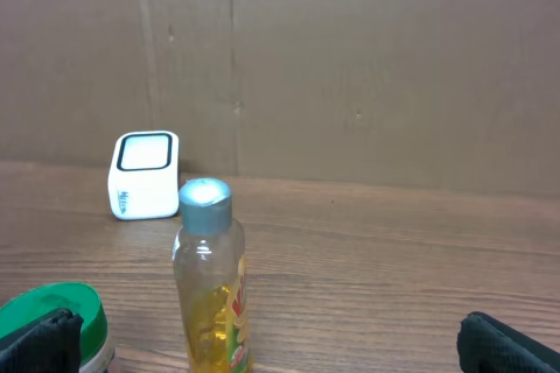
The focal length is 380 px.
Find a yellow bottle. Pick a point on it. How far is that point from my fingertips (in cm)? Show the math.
Where the fingertips would meet: pixel (278, 330), depth ≈ 9.5 cm
Yellow bottle: pixel (210, 244), depth ≈ 22.5 cm
Ahead = object depth − fingertip depth = 22.5 − 9.5 = 13.0 cm
Right of the fingertips ≈ -4.0 cm
Down from the fingertips ≈ -0.4 cm
Distance = √(ahead² + right² + down²) = √(13.0² + (-4.0)² + (-0.4)²) = 13.6 cm
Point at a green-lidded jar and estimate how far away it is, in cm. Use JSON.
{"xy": [74, 296], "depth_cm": 25.3}
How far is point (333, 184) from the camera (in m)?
0.63
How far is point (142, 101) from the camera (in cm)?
63.3
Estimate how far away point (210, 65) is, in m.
0.59
